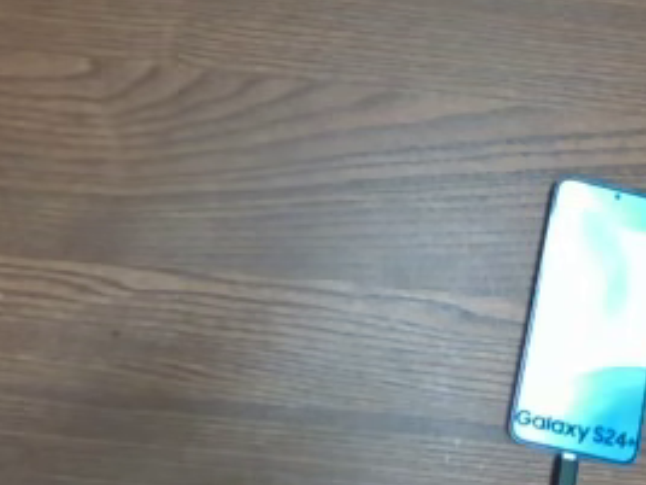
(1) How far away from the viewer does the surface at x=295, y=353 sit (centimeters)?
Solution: 45
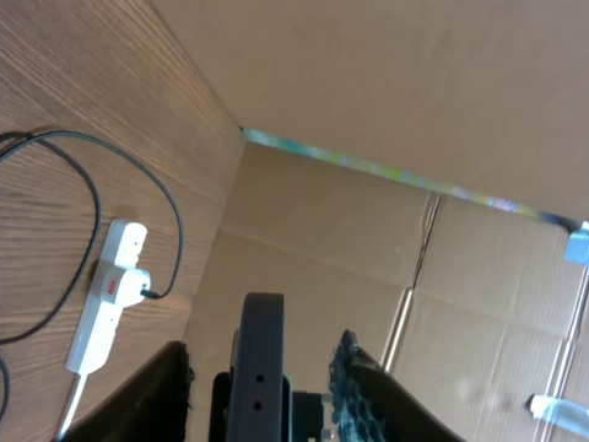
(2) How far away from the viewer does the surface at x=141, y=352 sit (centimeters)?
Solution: 69
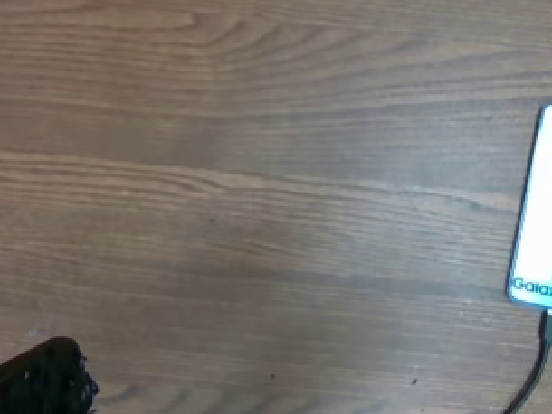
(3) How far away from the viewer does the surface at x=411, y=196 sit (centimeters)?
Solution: 44
